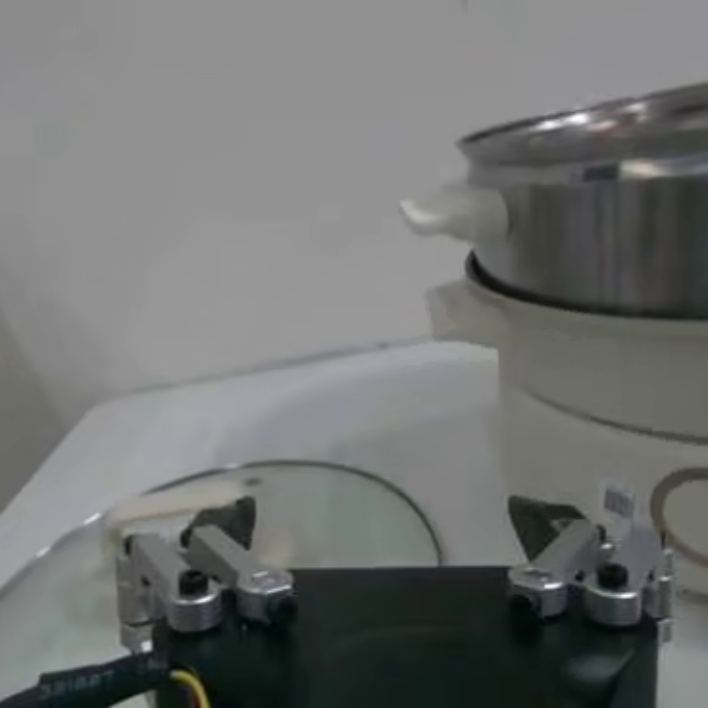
- Okay, and how long is the handle @ (462, 212)? In centimetres, please. Roughly is fine. Digits only.
= 5
